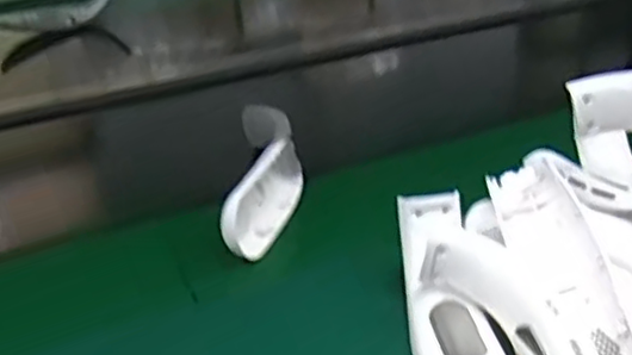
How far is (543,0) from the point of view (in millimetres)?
2019

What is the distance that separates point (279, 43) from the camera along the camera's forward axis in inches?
88.43

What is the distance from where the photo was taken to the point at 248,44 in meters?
2.170

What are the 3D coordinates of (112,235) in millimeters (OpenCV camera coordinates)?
(-164, 47, 645)

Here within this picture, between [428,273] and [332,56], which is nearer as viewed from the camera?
[428,273]

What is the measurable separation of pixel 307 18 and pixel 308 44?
0.164m

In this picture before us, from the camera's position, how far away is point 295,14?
2065 millimetres

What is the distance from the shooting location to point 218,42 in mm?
2089

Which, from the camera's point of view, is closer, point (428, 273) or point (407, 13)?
point (428, 273)

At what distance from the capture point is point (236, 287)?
0.549m

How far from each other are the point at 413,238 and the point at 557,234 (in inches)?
3.87

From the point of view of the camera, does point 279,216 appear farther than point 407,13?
No

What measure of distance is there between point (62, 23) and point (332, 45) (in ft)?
4.001

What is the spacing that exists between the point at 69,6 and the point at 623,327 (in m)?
0.942

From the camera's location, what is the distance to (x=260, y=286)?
0.548 metres

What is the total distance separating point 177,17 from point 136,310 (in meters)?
1.480

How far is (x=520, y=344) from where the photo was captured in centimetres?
42.5

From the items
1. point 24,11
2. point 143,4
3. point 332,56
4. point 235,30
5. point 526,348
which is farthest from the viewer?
point 332,56

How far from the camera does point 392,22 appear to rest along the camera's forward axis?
2169 mm

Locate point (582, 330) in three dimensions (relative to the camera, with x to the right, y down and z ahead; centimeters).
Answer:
(15.2, 8.7, 43.5)

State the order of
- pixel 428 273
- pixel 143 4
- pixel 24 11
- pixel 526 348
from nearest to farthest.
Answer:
1. pixel 526 348
2. pixel 428 273
3. pixel 24 11
4. pixel 143 4

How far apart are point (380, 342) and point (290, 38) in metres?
1.828

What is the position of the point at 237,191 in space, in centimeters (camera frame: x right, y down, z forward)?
(-5.8, 1.0, 58.4)
